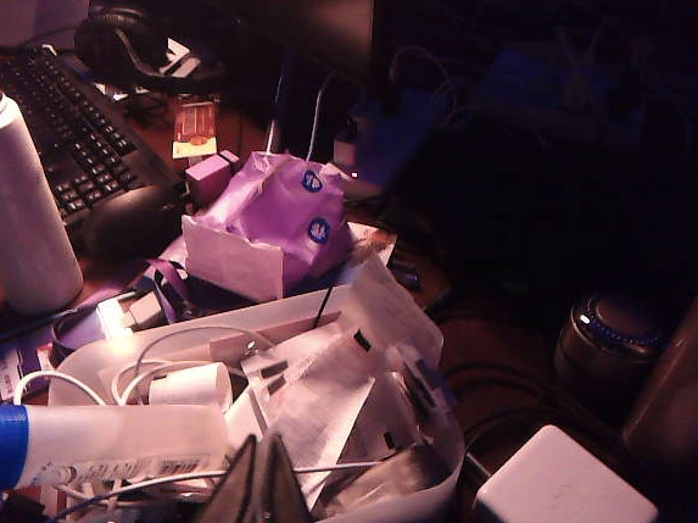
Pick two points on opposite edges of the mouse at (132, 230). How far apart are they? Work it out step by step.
True size ≈ 6.5 cm
Endpoints: (132, 189), (132, 257)
Apparent size = 257 - 189 = 68 px
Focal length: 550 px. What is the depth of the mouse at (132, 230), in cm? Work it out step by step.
Distance from the camera = focal length × true size / apparent size = 550 × 6.5 / 68 = 52.6 cm
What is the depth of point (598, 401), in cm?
40.1
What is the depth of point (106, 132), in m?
0.64
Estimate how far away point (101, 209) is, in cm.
51.3
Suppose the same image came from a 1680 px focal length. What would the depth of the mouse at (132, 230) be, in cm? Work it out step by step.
Distance from the camera = focal length × true size / apparent size = 1680 × 6.5 / 68 = 160.6 cm
